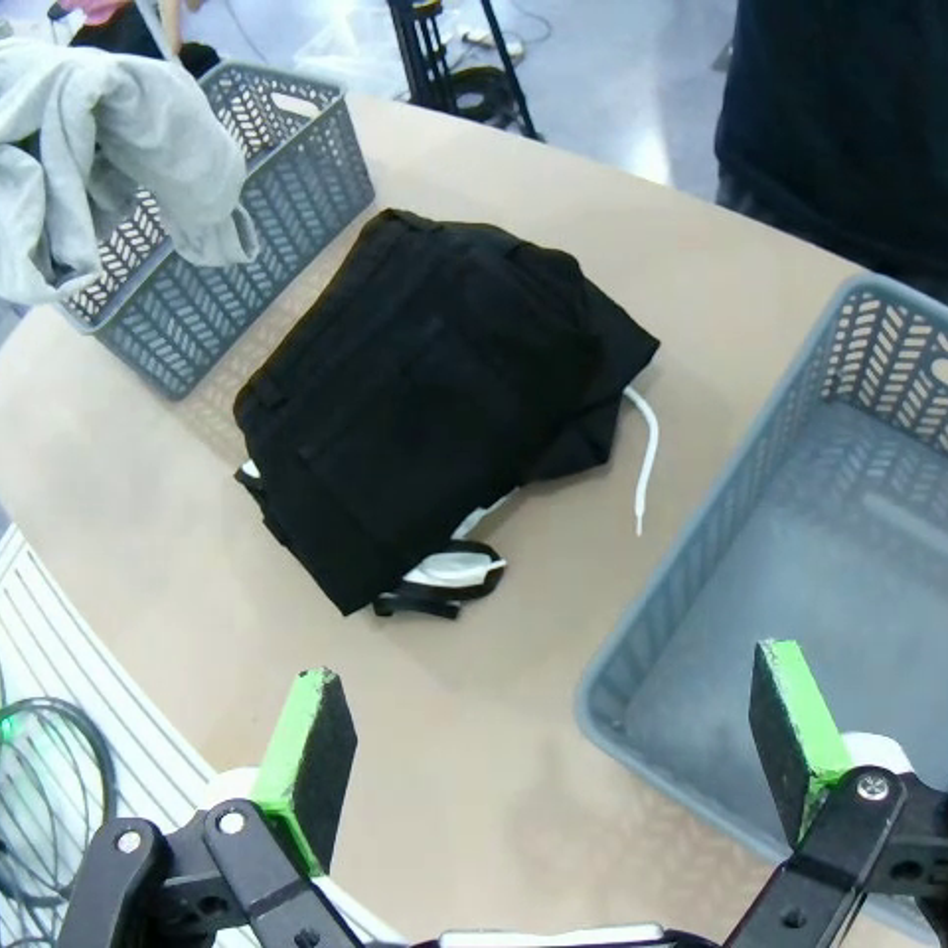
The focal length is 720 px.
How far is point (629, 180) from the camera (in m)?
0.605
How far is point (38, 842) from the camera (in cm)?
54.4
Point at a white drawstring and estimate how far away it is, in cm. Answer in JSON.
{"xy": [632, 395], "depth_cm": 51.0}
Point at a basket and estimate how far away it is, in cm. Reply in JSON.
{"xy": [927, 514], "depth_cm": 44.9}
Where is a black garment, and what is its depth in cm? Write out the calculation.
Location: (457, 374)
Edges: (285, 542), (570, 258)
Span in pixels = √((570 - 285)² + (542 - 258)²) = 402 px
Physical span ≈ 25.9 cm
Depth = focal length × physical span / span in pixels = 720 × 25.9 / 402 = 46.4 cm
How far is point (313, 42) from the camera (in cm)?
219.6
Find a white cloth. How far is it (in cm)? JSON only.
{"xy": [83, 127], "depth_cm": 24.9}
